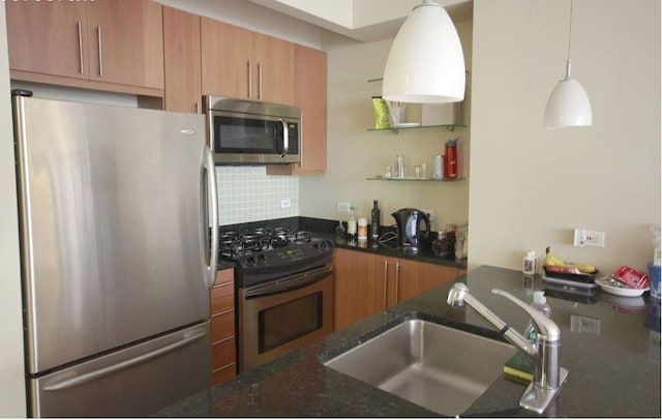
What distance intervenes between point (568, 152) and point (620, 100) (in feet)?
1.02

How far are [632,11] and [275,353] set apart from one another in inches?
102

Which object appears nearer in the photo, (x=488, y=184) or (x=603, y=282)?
(x=603, y=282)

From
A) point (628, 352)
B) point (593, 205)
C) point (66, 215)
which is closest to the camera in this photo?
point (628, 352)

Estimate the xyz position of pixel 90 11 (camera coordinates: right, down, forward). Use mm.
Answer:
(-1143, -942, 2160)

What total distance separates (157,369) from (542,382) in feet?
5.58

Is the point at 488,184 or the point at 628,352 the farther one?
the point at 488,184

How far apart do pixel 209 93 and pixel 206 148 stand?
63 centimetres

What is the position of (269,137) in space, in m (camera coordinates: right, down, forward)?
(-0.41, -0.49, 3.05)

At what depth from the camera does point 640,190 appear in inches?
81.8

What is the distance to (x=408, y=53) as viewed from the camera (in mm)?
1061

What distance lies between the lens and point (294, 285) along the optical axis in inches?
113

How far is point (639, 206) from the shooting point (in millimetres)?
2088

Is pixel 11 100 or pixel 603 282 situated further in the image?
pixel 603 282

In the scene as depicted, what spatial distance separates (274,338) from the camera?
9.25 ft

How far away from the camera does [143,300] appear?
203 cm

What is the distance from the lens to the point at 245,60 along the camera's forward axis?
9.59 feet

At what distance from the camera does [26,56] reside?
6.46 feet

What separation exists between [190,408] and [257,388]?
17cm

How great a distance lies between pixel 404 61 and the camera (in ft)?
3.50

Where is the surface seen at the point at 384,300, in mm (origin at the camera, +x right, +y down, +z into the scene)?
(343, 582, 2922)

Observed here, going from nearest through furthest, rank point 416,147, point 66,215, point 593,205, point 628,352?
point 628,352 → point 66,215 → point 593,205 → point 416,147

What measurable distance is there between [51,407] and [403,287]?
1.89 meters
